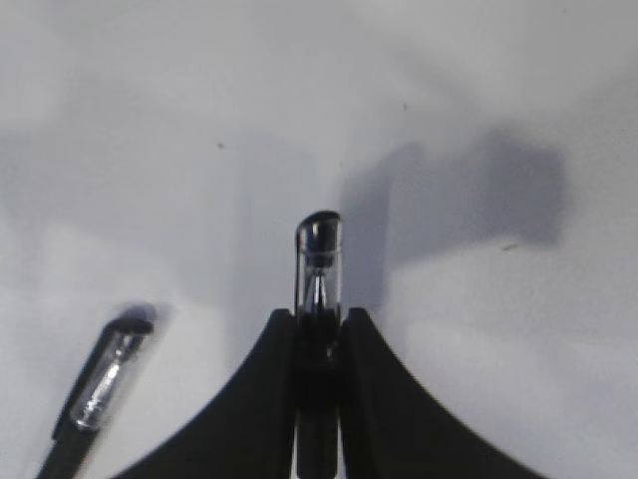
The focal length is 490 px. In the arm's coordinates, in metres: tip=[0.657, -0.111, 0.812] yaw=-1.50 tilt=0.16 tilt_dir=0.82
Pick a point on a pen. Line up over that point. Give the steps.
Pen: at (87, 408)
Where the gripper would land: (316, 323)
Offset right in the picture: about -0.068 m
Offset up in the picture: about -0.036 m
Picture right, in the arm's axes = (cos(yaw), sin(yaw)) = (cos(-1.50), sin(-1.50)) = (0.071, -0.997)
Picture up, in the arm's axes = (-sin(yaw), cos(yaw)) = (0.997, 0.071)
Move = offset right * picture right + offset up * picture up = -0.068 * (0.071, -0.997) + (-0.036) * (0.997, 0.071) = (-0.041, 0.065) m
Goal = tip + move = (0.657, -0.111) + (-0.041, 0.065) = (0.616, -0.046) m
Length of the move = sqrt((-0.041)^2 + 0.065^2) = 0.077 m
Lined up to begin with (within 0.02 m)? 0.077 >= 0.02, so no
